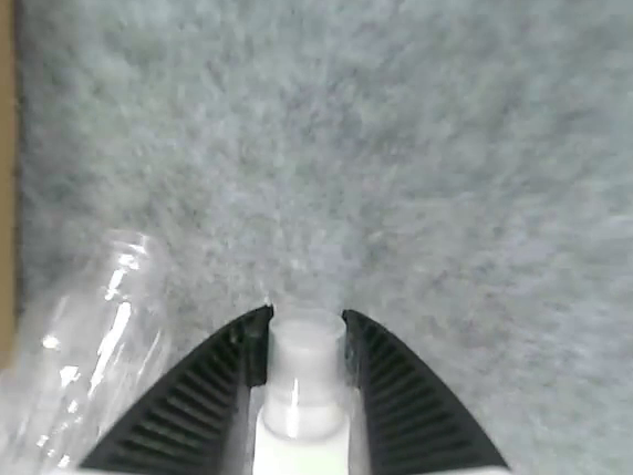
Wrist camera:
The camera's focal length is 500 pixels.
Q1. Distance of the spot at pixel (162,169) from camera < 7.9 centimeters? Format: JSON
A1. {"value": false}

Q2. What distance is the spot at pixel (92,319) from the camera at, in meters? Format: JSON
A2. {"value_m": 0.176}

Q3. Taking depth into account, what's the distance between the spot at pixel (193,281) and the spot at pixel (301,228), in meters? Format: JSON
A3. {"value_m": 0.042}

